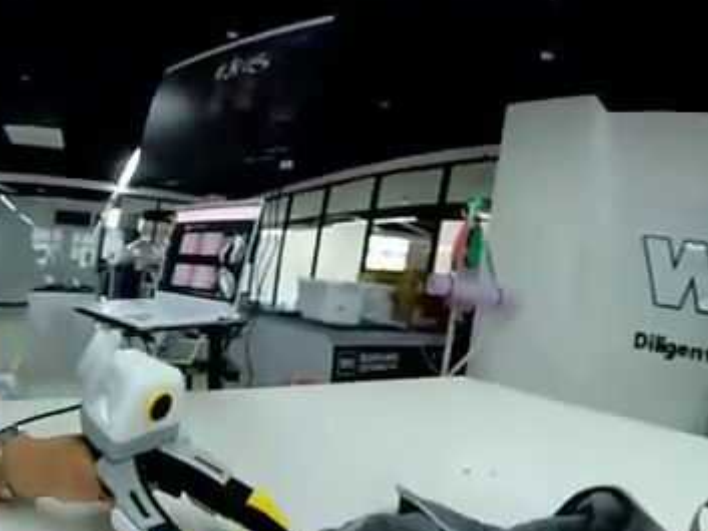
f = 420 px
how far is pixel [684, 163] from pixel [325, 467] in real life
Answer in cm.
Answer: 284.1cm
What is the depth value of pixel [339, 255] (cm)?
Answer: 565.5cm
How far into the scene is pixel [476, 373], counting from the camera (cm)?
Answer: 283.4cm
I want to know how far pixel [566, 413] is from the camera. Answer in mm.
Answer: 825mm
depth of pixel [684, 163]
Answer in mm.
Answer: 2102mm
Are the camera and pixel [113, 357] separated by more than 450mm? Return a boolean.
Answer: false
